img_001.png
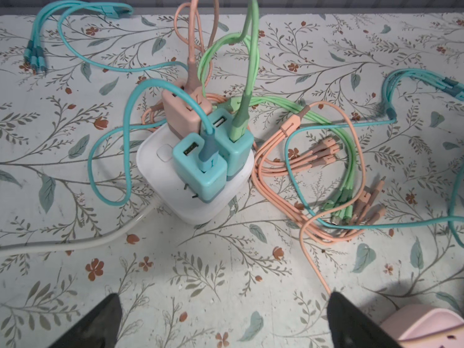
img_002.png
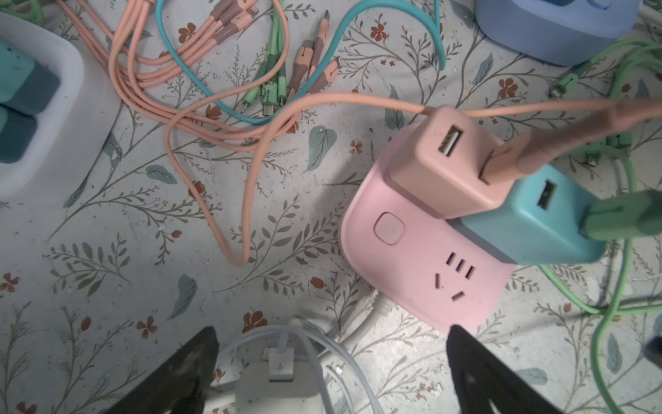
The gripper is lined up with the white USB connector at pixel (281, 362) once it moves 2.7 cm to the left and 4.1 cm down.
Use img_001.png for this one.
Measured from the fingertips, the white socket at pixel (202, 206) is 10.2 cm away.
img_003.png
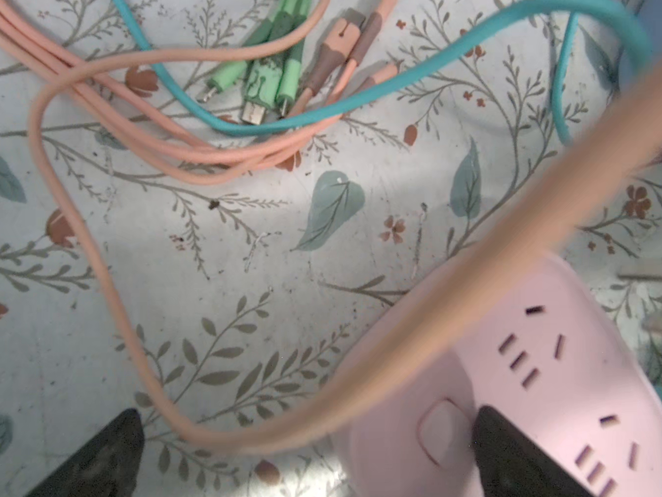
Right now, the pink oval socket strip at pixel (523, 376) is 6.6 cm from the gripper tips.
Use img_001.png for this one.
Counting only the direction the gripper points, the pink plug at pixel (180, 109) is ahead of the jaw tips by 11.4 cm.
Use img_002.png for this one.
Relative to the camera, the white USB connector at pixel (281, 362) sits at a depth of 12.7 cm.
